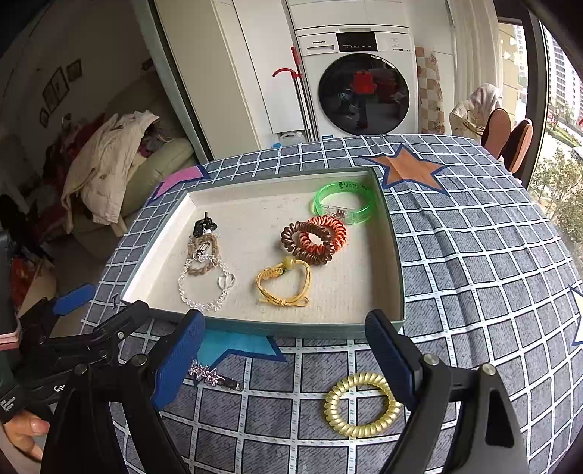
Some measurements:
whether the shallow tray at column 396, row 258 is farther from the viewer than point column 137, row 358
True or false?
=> True
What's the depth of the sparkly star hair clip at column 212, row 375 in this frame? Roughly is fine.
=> The camera depth at the sparkly star hair clip at column 212, row 375 is 162 millimeters.
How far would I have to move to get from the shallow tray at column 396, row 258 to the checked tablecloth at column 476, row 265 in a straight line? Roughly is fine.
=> Straight-line distance, the shallow tray at column 396, row 258 to the checked tablecloth at column 476, row 265: 108 millimeters.
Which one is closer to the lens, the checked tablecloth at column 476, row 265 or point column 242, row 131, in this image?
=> Between the checked tablecloth at column 476, row 265 and point column 242, row 131, the lens is nearest to the checked tablecloth at column 476, row 265.
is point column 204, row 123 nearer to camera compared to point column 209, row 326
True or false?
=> False
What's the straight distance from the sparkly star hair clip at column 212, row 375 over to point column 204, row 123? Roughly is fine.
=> The distance of the sparkly star hair clip at column 212, row 375 from point column 204, row 123 is about 1110 millimeters.
